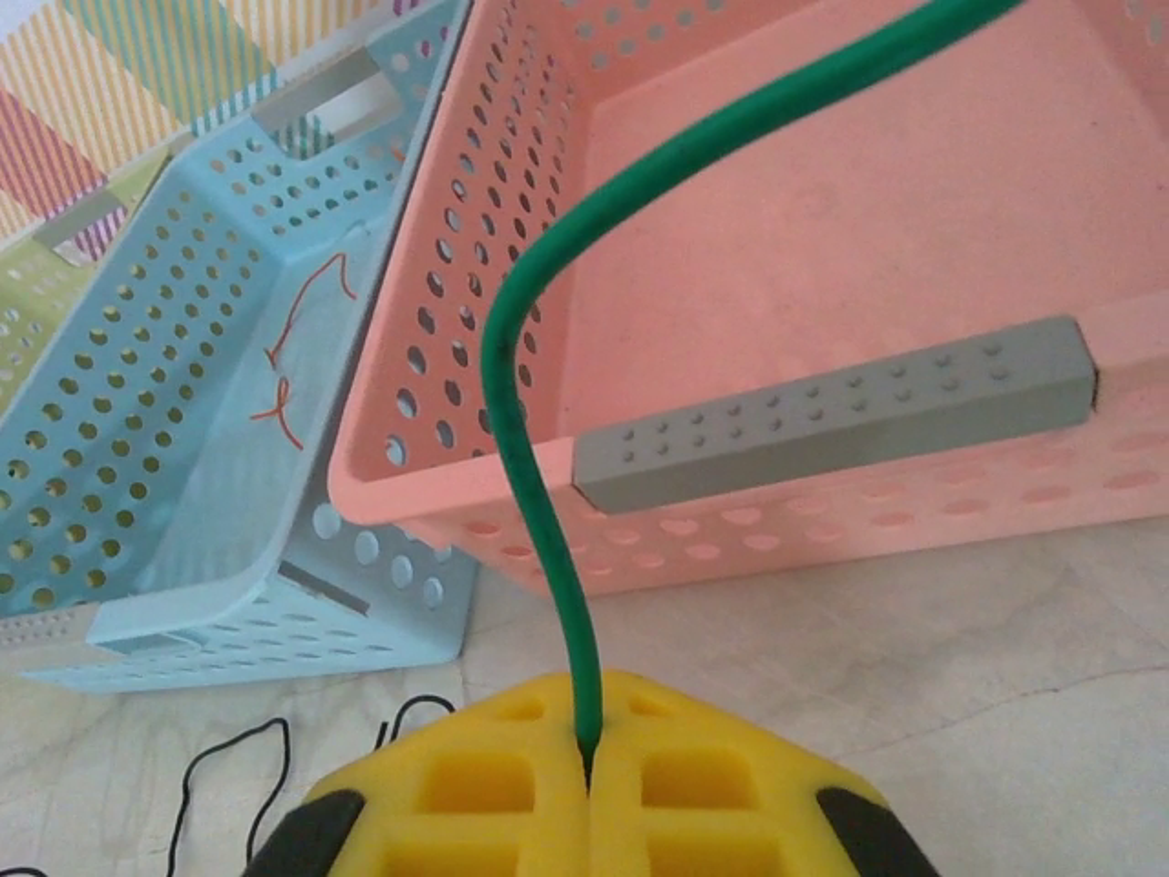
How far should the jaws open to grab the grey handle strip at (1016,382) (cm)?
1.6 cm
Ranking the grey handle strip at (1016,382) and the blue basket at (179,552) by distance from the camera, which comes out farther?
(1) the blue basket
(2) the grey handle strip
1
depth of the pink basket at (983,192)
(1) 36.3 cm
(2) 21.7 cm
2
